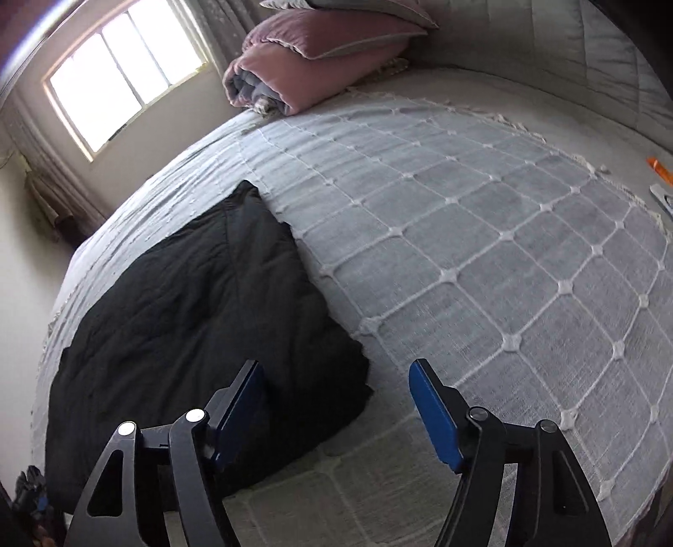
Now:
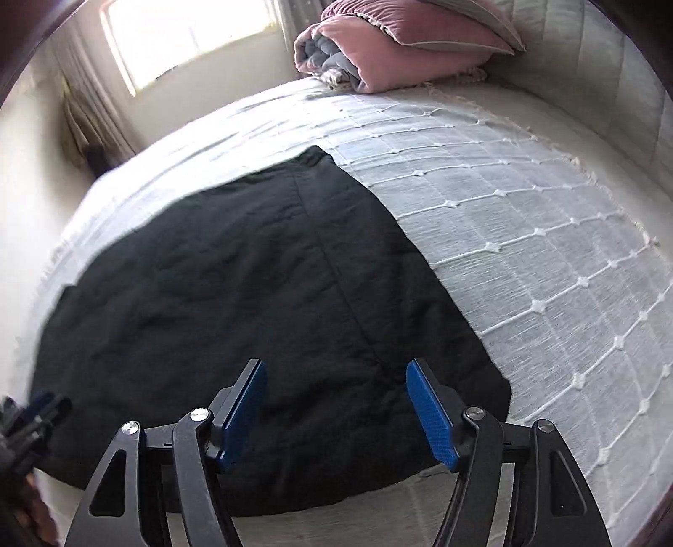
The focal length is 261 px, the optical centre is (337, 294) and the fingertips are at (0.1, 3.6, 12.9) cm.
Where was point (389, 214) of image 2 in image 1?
[293, 232]
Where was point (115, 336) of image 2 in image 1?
[104, 375]
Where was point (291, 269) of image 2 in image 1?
[219, 299]
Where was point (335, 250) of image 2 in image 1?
[244, 277]
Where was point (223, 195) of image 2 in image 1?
[174, 243]
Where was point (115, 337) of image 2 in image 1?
[104, 376]
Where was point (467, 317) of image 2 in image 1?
[363, 306]
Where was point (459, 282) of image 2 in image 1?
[358, 275]
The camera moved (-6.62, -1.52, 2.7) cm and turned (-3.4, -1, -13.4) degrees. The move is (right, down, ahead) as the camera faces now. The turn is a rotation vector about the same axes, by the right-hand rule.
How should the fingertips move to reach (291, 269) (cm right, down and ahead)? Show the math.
Match in image 1: (219, 299)
Lens distortion: too large to triangulate
Depth ≈ 18.8 cm
Right of the camera = (x − centre x) × depth / focal length = (291 − 337) × 18.8 / 261 = -3.3 cm
Down from the camera = (y − centre y) × depth / focal length = (269 − 294) × 18.8 / 261 = -1.8 cm
From the fingertips = (right, down, depth) − fingertips = (-3.3, -1.8, 18.8) − (0.1, 3.6, 12.9) = (-3.4, -5.4, 5.9) cm
Between the fingers? no
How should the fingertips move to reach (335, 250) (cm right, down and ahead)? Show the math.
Match in image 1: (244, 277)
Lens distortion: small
Corrected for the turn = (244, 277) rotated by (3.4, 1, 13.4) degrees = (257, 241)
Shift in x = 257 − 335 = -78 px
Pixels from centre = 257 − 337 = -80 px
Depth = (focal length × move right − pixels from centre × move ahead) / shift = (261 × (-6.62) − (-80) × 2.7) / (-78) = (-1727.82 − (-216)) / (-78) = -1511.82 / (-78) = 19.4 cm
Right of the camera = (x − centre x) × depth / focal length = (335 − 337) × 19.4 / 261 = -0.1 cm
Down from the camera = (y − centre y) × depth / focal length = (250 − 294) × 19.4 / 261 = -3.3 cm
From the fingertips = (right, down, depth) − fingertips = (-0.1, -3.3, 19.4) − (0.1, 3.6, 12.9) = (-0.2, -6.9, 6.5) cm
Between the fingers? no
